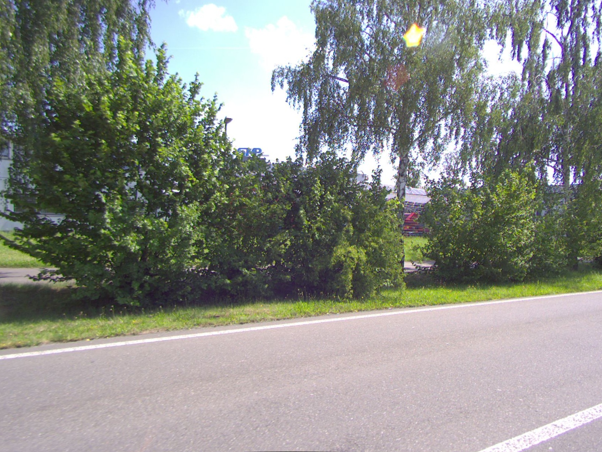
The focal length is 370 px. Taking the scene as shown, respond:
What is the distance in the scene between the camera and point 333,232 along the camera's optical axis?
8.24m

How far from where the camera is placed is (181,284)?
7.88 m

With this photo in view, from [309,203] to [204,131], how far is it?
2.75 meters

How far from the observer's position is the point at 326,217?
8560 millimetres

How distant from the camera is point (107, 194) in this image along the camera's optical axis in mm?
6440

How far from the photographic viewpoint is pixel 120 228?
6.34m

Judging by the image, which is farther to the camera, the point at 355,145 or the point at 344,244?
the point at 355,145

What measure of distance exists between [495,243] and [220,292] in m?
7.52

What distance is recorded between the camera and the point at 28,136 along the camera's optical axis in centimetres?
609

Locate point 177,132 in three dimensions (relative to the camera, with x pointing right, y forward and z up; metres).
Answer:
(-2.57, 7.66, 1.86)

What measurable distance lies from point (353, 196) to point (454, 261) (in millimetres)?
5099

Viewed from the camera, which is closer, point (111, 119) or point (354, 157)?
point (111, 119)

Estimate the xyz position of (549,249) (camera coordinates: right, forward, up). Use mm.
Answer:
(8286, 12494, -766)

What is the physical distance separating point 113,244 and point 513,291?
8.81 m

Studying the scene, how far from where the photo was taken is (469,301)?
7.70 metres

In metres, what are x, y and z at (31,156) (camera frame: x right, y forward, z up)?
(-4.54, 6.17, 1.13)

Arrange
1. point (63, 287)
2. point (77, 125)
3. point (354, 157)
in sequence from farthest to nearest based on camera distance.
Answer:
point (354, 157), point (63, 287), point (77, 125)

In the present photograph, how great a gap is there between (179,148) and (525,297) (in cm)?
794

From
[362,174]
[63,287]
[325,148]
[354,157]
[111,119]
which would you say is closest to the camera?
[111,119]

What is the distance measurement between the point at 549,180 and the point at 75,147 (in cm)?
1686

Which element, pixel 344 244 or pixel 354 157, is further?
pixel 354 157

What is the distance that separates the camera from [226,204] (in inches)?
299

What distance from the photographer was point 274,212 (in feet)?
25.4
